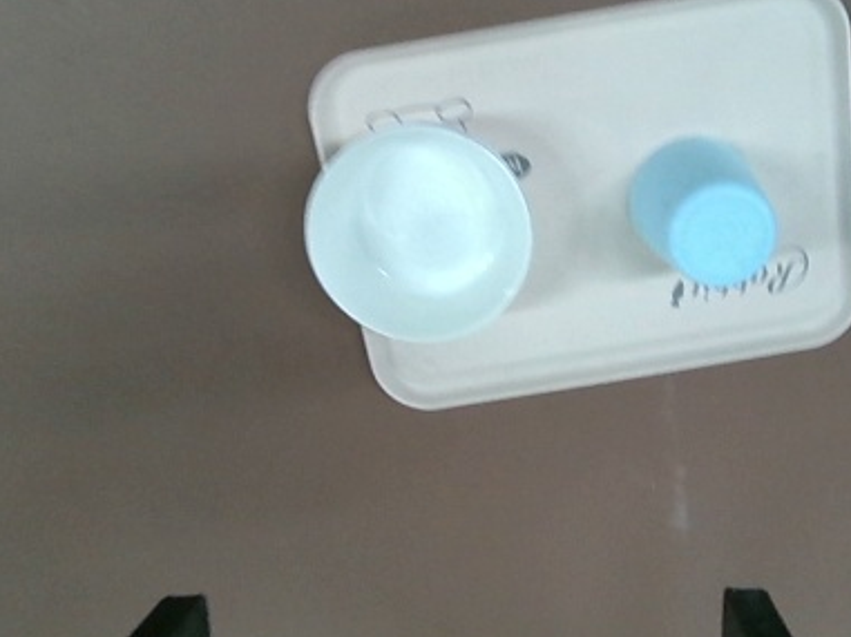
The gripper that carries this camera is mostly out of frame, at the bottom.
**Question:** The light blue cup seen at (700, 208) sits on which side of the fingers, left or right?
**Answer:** Relative to my fingers, the light blue cup seen at (700, 208) is on my right.

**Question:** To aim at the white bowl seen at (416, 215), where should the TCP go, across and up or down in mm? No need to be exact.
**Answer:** The planar move that aligns the end effector with the white bowl seen at (416, 215) is 53mm to the left and 70mm up.

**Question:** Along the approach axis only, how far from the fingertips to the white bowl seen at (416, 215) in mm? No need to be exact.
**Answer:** To be level with the white bowl seen at (416, 215), the gripper must still advance 342mm.

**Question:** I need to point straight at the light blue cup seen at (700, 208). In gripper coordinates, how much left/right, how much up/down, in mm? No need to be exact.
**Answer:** The in-plane displacement from the gripper axis to the light blue cup seen at (700, 208) amounts to 96mm to the right and 74mm up.

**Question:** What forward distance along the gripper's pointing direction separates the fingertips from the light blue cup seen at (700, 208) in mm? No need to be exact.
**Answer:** Along the gripper's pointing direction, the light blue cup seen at (700, 208) lies ahead of the fingertips by 271mm.

